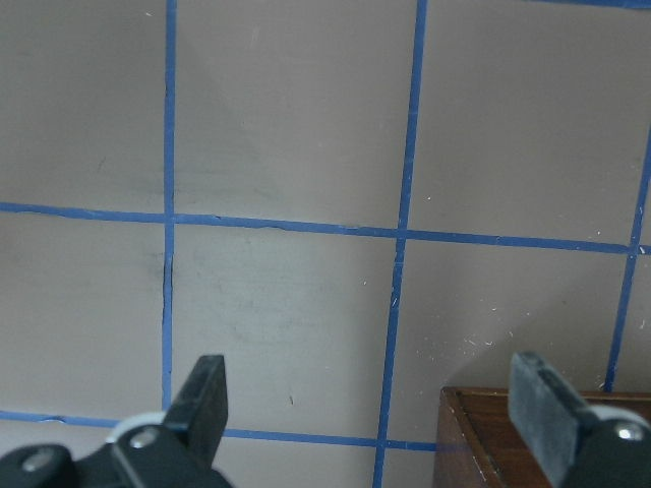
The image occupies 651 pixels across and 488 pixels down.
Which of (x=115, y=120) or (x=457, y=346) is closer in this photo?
(x=115, y=120)

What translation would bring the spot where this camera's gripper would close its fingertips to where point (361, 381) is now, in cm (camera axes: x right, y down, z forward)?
(1.9, 11.2, 35.8)

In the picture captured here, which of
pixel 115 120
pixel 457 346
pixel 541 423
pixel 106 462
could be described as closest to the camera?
pixel 106 462

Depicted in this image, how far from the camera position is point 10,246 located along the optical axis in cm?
49.6

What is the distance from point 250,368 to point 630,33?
51.0 centimetres

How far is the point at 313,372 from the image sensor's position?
0.52 meters

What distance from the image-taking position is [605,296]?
0.50 meters

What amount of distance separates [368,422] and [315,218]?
0.23 m

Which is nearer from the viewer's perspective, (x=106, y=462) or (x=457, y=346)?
(x=106, y=462)

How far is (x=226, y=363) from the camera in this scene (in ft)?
1.69

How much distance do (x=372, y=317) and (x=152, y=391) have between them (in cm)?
25.6

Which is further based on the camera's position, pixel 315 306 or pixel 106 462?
pixel 315 306

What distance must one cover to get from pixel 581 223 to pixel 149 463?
495 mm

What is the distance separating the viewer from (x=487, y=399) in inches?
19.46

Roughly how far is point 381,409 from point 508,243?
0.735ft

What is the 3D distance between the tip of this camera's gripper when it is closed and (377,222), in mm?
337

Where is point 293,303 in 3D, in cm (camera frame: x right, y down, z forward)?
(-4.2, 6.4, 50.4)

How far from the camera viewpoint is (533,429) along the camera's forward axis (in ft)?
0.41

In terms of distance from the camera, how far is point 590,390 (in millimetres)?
515

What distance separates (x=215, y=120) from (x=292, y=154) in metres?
0.08

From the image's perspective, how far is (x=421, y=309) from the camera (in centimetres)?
50.3

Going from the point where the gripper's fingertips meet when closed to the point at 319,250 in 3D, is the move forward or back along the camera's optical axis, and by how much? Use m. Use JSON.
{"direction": "forward", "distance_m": 0.335}

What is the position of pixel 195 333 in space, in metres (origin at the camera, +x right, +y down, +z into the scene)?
(-0.148, 0.098, 0.510)

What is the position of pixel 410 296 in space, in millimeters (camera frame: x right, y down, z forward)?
(81, 56, 501)

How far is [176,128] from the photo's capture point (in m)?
0.47

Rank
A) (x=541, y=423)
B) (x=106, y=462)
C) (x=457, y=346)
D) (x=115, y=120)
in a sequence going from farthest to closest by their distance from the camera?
(x=457, y=346) > (x=115, y=120) > (x=541, y=423) > (x=106, y=462)

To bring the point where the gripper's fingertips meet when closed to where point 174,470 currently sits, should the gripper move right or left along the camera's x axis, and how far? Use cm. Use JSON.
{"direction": "left", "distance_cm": 3.9}
